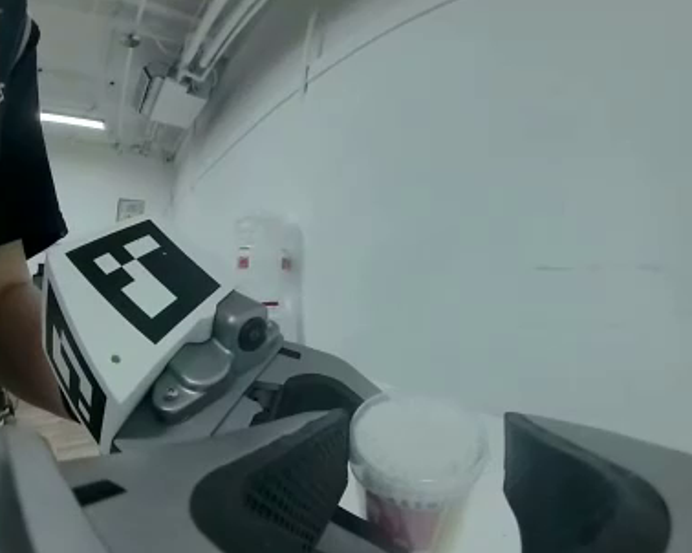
In this image, the depth of the spot at pixel 368,173 is roughly 42.0 inches.
The spot at pixel 301,226 sits 56.1 inches from the camera.
In camera coordinates, the spot at pixel 555,379 has a depth of 21.6 inches.
As far as I can tell, the spot at pixel 330,151 is 49.8 inches from the camera.
The camera sees the spot at pixel 378,326 at a depth of 40.2 inches.
Subtracting the depth of the spot at pixel 389,266 from that of the spot at pixel 335,242 gives 9.1 inches.
